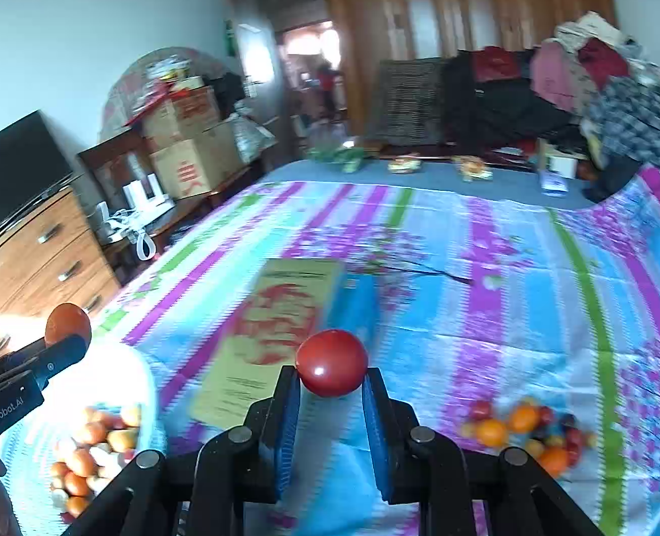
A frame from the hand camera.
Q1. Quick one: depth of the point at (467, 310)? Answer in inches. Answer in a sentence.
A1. The depth of the point at (467, 310) is 19.2 in.

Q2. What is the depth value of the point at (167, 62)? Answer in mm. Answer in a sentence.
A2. The estimated depth of the point at (167, 62) from the camera is 1355 mm.

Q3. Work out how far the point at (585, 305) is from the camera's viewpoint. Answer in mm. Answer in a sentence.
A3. The point at (585, 305) has a depth from the camera of 435 mm.

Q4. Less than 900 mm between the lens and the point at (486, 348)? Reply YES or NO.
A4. YES

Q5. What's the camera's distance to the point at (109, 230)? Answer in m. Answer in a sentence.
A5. Relative to the camera, the point at (109, 230) sits at a depth of 1.176 m.

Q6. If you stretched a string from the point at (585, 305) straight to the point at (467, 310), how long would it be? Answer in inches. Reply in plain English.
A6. Straight-line distance, the point at (585, 305) to the point at (467, 310): 10.0 in.

